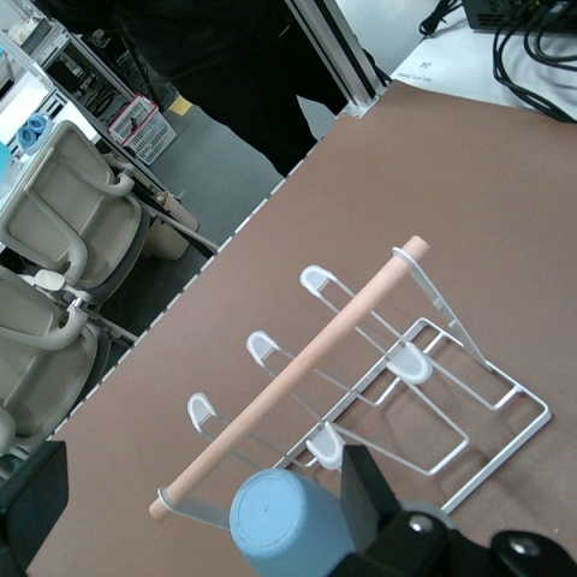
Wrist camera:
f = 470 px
The forward distance from the fingertips along the tool axis to the pale matt wooden rod is thirteen centimetres.
The in-plane displacement between the gripper axis and the pale matt wooden rod amounts to eleven centimetres to the right and seven centimetres up.
Aligning the claw with the light-blue cup seen at column 287, row 525 in the gripper's own frame takes four centimetres to the right and eight centimetres down.
